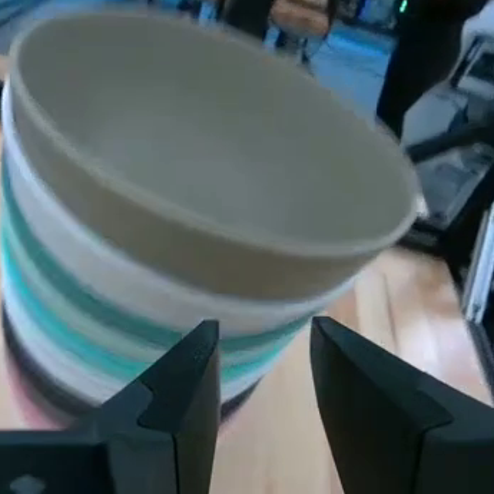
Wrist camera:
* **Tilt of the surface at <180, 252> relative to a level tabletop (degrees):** 86 deg
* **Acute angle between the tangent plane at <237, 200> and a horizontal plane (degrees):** 50 deg
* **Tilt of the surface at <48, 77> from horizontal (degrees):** 66 deg
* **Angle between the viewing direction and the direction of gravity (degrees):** 54 deg
